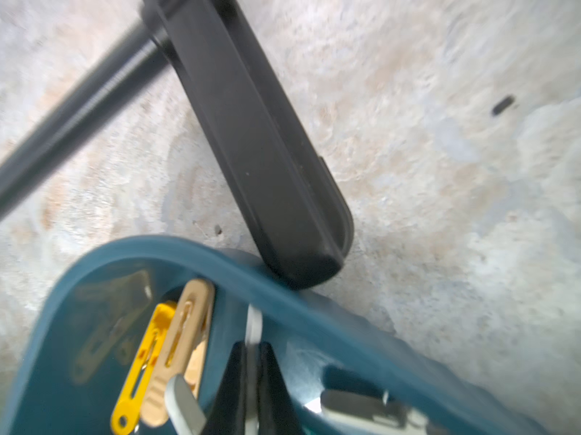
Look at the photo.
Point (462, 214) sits 11.4 cm from the camera.
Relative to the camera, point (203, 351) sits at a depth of 11.8 cm.
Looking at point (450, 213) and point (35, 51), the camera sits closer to point (450, 213).
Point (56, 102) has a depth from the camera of 14.6 cm.
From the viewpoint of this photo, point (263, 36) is 12.5 cm away.
